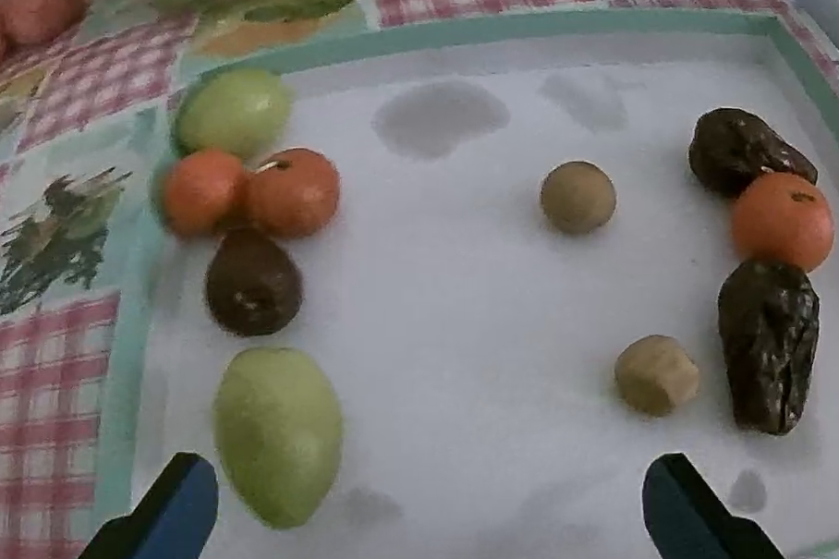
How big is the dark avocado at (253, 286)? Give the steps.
Actual span ≈ 3.4 cm
Edge pixels: (230, 332), (277, 243)
Apparent span = √((277 − 230)² + (332 − 243)²) = 101 px
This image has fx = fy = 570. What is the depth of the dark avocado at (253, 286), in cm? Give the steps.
Distance from the camera = focal length × actual span ÷ apparent span = 570 × 3.4 ÷ 101 = 19.2 cm
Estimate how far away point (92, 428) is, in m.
0.196
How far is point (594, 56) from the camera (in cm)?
24.9
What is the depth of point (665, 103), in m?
0.234
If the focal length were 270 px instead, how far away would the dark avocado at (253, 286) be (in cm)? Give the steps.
Distance from the camera = focal length × actual span ÷ apparent span = 270 × 3.4 ÷ 101 = 9.1 cm
